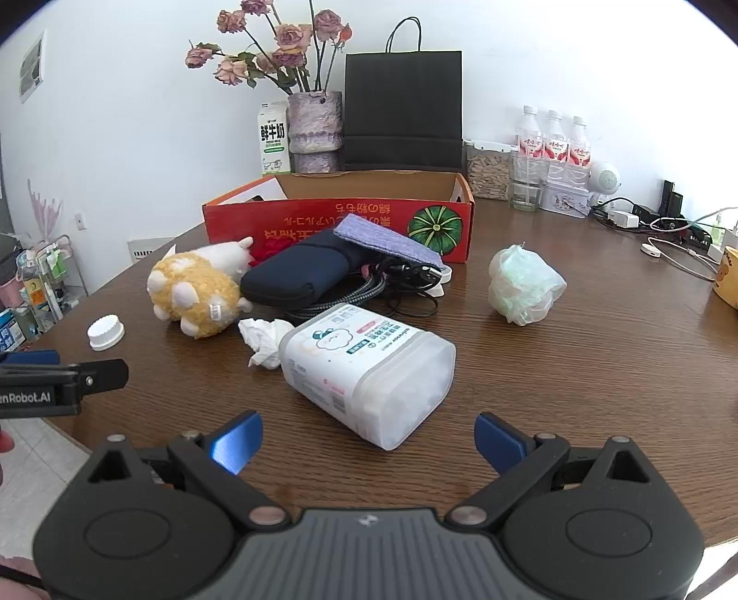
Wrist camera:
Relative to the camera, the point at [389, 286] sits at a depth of 30.0 centimetres.
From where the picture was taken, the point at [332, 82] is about 68.1 centimetres away.
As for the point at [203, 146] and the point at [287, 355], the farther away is the point at [203, 146].
